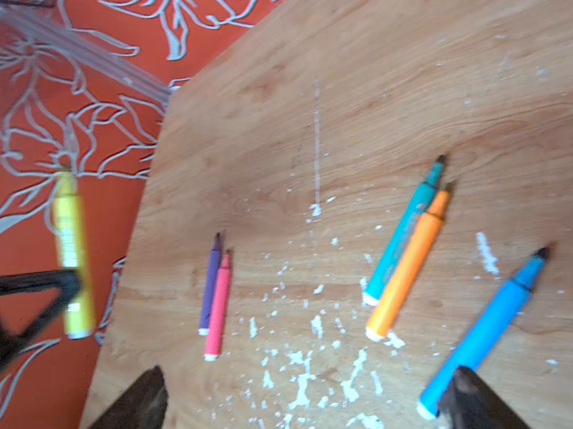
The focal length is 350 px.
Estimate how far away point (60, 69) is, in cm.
77.0
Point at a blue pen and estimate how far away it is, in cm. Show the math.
Location: (485, 332)
Edge pixels: (422, 417), (549, 248)
Span in the image = sqrt((549 - 422)**2 + (417 - 248)**2) = 211 px
Physical span ~ 12.5 cm
Depth = focal length * physical span / span in the image = 350 * 12.5 / 211 = 20.7 cm
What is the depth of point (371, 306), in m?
0.288
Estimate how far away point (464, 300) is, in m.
0.237
